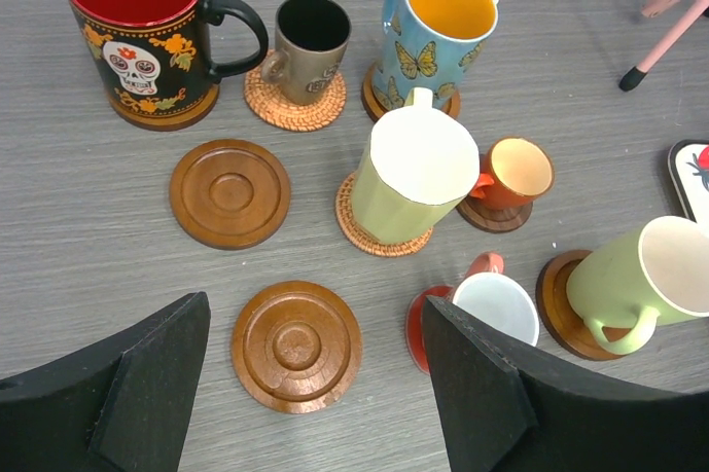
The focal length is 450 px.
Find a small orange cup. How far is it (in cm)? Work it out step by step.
Pixel: (517, 164)
Edge pixels: (503, 209), (529, 141)
Apparent size = √((529 − 503)² + (209 − 141)²) = 73 px
Physical size ≈ 6.8 cm
Depth = focal length × physical size ÷ apparent size = 450 × 6.8 ÷ 73 = 41.9 cm
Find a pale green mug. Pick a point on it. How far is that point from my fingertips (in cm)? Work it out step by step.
Where the fingertips would meet: pixel (312, 302), depth ≈ 14.9 cm
Pale green mug: pixel (650, 300), depth ≈ 33.1 cm
Forward = object depth − fingertip depth = 33.1 − 14.9 = 18.2 cm
Right of the fingertips ≈ 25.1 cm
Down from the fingertips ≈ 2.2 cm
Straight-line distance = √(forward² + right² + down²) = √(18.2² + 25.1² + 2.2²) = 31.1 cm
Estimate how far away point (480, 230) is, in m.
0.446
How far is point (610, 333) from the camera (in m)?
0.398
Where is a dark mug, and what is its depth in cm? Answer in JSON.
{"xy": [147, 35], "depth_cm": 32.6}
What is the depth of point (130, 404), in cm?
8.9
